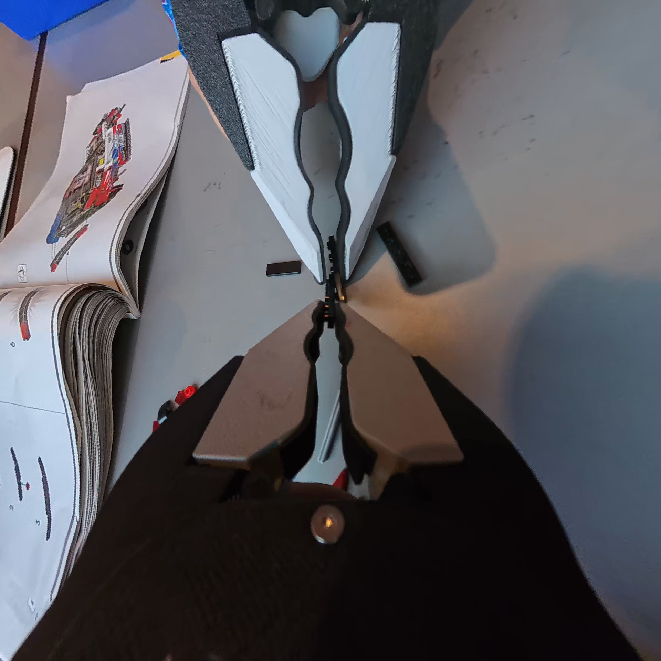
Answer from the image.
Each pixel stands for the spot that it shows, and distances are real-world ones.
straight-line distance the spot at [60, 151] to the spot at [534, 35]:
45.7 cm
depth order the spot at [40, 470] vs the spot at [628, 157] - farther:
the spot at [40, 470]
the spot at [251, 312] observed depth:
18.4 cm
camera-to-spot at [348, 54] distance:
10.2 cm
